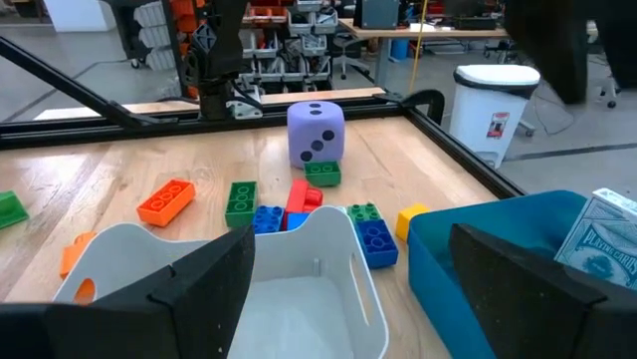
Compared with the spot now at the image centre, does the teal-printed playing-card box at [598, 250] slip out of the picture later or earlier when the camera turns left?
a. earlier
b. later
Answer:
a.
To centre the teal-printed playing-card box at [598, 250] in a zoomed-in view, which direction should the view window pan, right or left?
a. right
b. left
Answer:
a.
